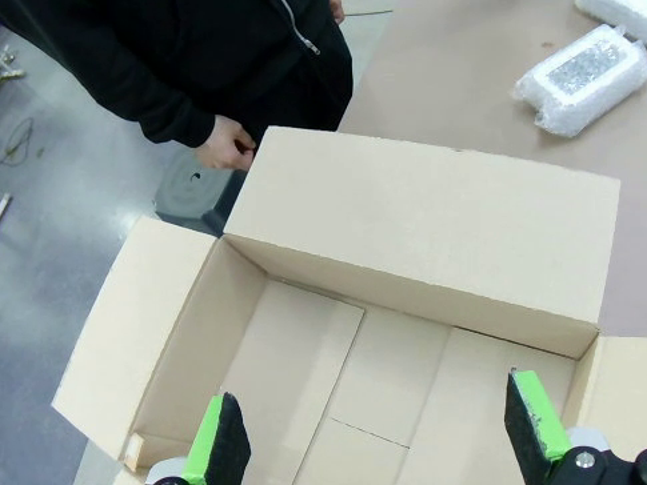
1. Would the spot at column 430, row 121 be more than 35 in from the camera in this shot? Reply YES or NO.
NO
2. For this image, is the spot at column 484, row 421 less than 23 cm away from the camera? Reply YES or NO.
NO
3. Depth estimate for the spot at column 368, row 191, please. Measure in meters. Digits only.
0.416
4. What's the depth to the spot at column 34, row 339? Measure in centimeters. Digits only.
199.3
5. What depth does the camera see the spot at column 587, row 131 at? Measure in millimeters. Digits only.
484
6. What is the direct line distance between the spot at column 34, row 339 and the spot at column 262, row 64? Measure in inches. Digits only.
76.5
